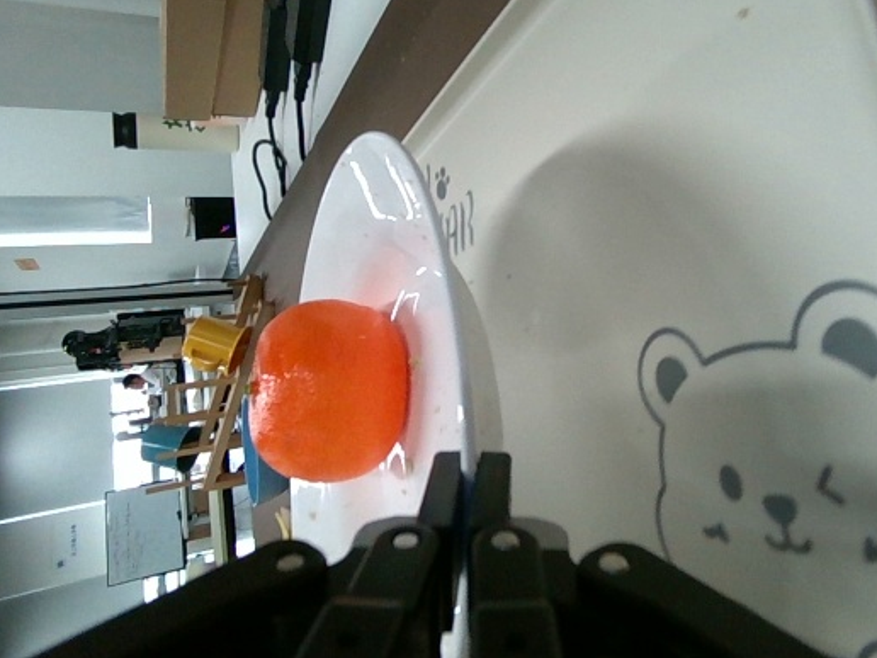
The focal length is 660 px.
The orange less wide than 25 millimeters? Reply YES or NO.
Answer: NO
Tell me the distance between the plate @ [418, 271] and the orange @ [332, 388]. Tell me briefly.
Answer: roughly 52 millimeters
